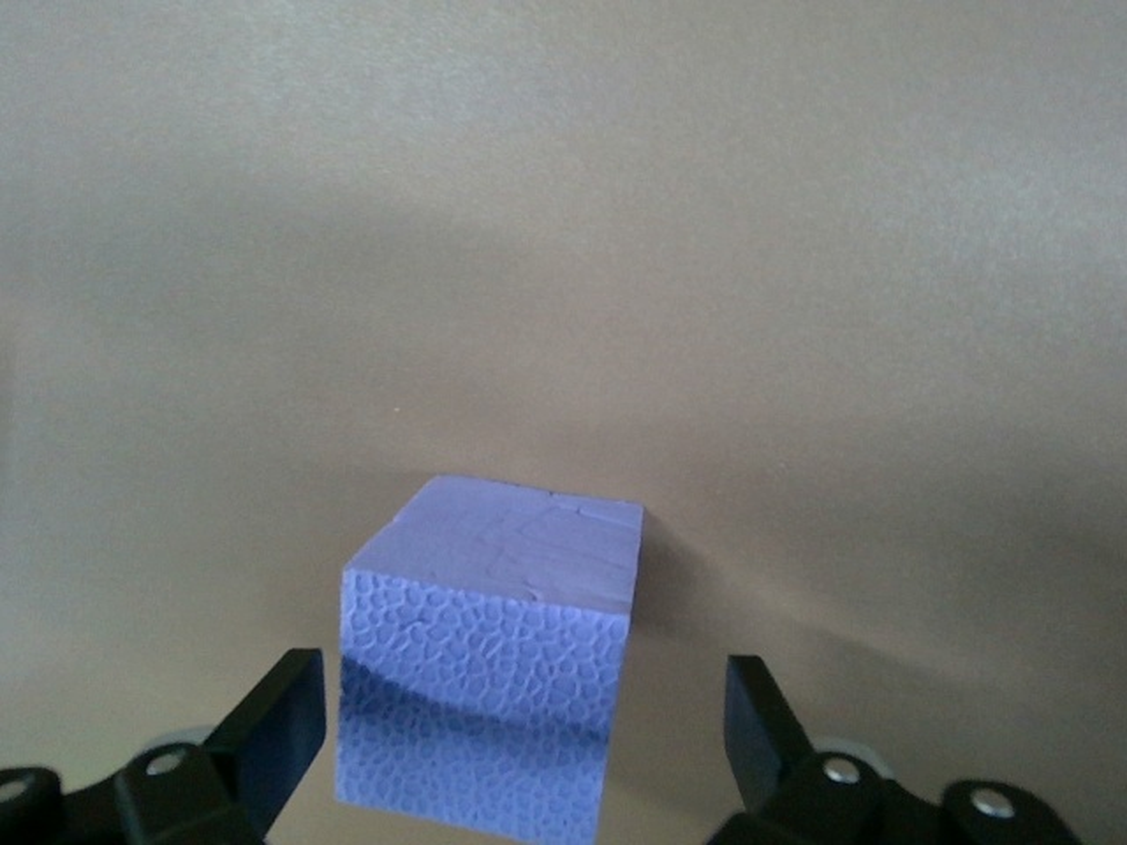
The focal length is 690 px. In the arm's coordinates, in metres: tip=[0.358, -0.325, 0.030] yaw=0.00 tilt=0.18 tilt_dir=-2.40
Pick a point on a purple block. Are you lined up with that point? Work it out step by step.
Purple block: pixel (490, 676)
Spot straight below the gripper: (526, 688)
Error right in the image ≈ -0.002 m
Error up in the image ≈ 0.018 m
Image right, in the arm's axes = (cos(yaw), sin(yaw)) = (cos(0.00), sin(0.00)) = (1.000, 0.000)
Image up, in the arm's axes = (-sin(yaw), cos(yaw)) = (0.000, 1.000)
Move = error right × image right + error up × image up = -0.002 × (1.000, 0.000) + 0.018 × (0.000, 1.000) = (-0.002, 0.018) m
New position = tip + move = (0.358, -0.325) + (-0.002, 0.018) = (0.356, -0.307) m
Length of the move = √((-0.002)² + 0.018²) = 0.018 m
Lined up (within 0.02 m)? 0.018 < 0.02, so yes
